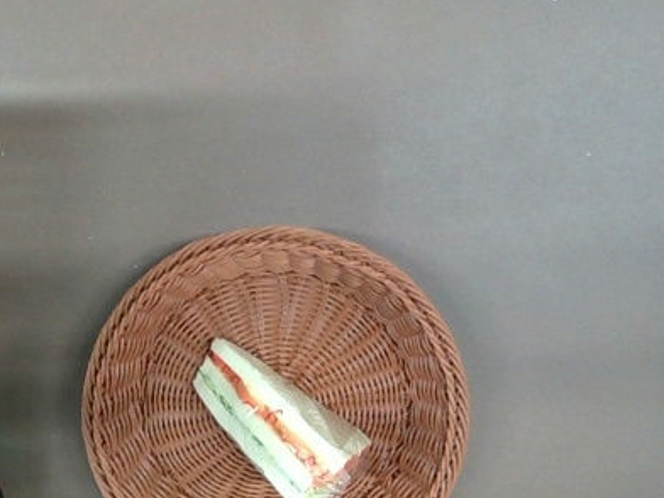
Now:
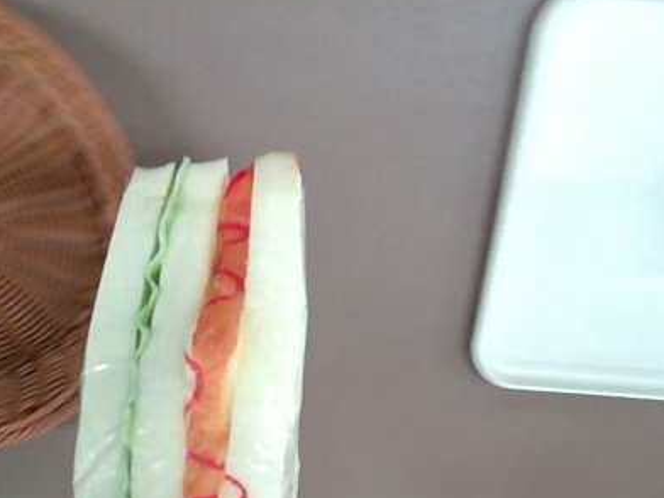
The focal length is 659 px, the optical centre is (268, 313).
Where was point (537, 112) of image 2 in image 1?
out of view
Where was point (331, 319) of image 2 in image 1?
[583, 461]
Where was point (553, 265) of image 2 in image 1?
out of view
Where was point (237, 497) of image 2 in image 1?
out of view
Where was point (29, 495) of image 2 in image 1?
out of view
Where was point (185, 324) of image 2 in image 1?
out of view
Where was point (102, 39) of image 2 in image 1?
[409, 256]
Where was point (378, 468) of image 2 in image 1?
out of view
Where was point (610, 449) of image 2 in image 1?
out of view
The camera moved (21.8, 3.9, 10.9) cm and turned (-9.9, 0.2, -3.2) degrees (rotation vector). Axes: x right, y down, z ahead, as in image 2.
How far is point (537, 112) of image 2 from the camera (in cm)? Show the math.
In image 1: out of view, so can't triangulate
Depth by eye: about 41.0 cm
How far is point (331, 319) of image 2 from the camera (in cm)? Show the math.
In image 1: (583, 461)
Lens distortion: small
With the camera's turn undone = (583, 461) rotated by (9.9, -0.2, 3.2) degrees = (567, 361)
Shift in x = 567 - 331 = 236 px
Pixels from centre = 567 - 268 = 299 px
Depth = (focal length * move right - pixels from centre * move ahead) / shift = (659 * 21.8 - 299 * 10.9) / 236 = (14366.2 - 3259.1) / 236 = 11107.1 / 236 = 47.1 cm
